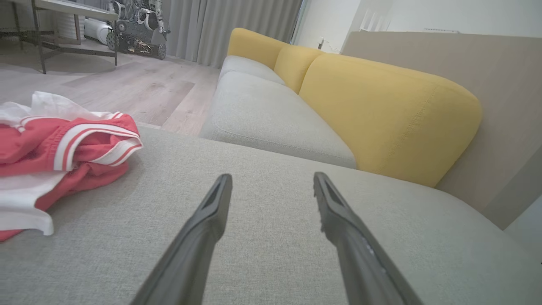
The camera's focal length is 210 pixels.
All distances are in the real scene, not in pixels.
**Question:** Calculate the distance from the spot at pixel (327, 127) to the spot at pixel (174, 59).
**Answer:** about 300 centimeters

**Question:** Is the camera closer to the spot at pixel (277, 145) than to the spot at pixel (200, 51)?
**Answer:** yes

**Question:** How much distance separates the camera from the spot at pixel (327, 127)?
**Answer:** about 95 centimeters

**Question:** I need to know which of the spot at pixel (482, 72) and the spot at pixel (62, 77) is farther from the camera.
**Answer:** the spot at pixel (62, 77)

